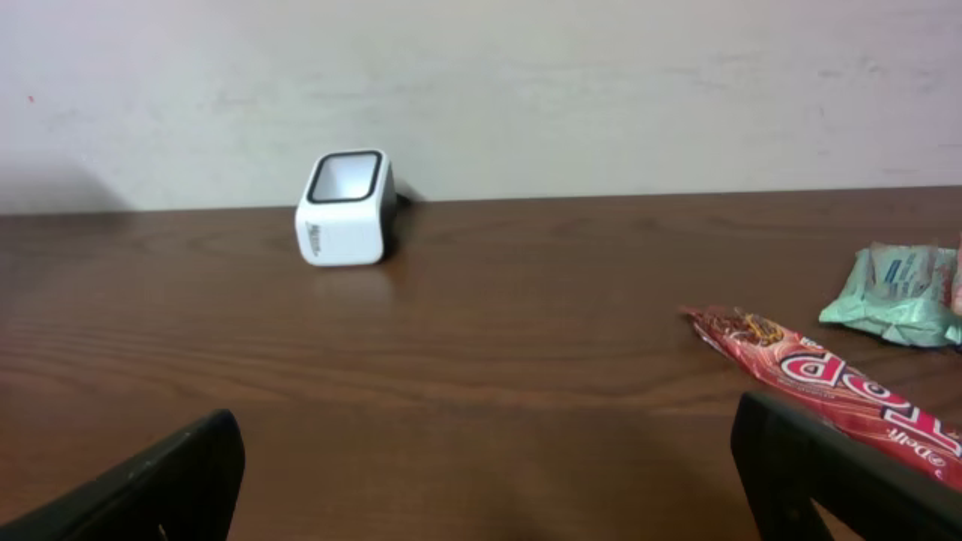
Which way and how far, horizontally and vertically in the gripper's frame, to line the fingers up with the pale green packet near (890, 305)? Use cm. right 28.4; down 9.1
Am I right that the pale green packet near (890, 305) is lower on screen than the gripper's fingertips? no
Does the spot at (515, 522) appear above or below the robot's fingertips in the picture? below
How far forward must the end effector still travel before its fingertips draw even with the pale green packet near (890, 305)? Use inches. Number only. 8.8
